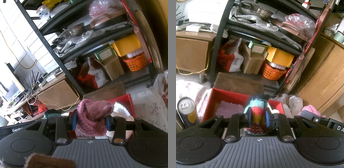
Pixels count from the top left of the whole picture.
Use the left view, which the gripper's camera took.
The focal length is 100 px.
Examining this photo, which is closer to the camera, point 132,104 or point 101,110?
point 101,110

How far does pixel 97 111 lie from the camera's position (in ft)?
0.38

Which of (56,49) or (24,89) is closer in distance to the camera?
(56,49)

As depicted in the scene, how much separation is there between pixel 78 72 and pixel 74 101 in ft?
0.82

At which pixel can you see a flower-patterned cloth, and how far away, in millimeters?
(153, 109), 274 millimeters

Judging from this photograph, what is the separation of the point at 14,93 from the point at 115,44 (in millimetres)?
1625

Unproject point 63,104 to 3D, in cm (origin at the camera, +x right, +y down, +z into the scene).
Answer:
(-19.0, 19.5, 88.7)

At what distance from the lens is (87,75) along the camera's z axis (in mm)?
712

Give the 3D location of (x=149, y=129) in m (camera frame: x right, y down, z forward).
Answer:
(0.055, 0.038, 0.061)

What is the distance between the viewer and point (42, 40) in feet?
1.81

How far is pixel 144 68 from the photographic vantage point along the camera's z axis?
2.126 feet

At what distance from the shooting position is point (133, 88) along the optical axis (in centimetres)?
67.1

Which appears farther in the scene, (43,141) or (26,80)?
(26,80)

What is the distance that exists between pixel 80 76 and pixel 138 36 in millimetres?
510

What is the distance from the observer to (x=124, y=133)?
6.1 centimetres

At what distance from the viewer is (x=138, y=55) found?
0.63 m

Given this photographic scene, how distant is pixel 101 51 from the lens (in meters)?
0.69

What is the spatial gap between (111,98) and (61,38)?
451 mm
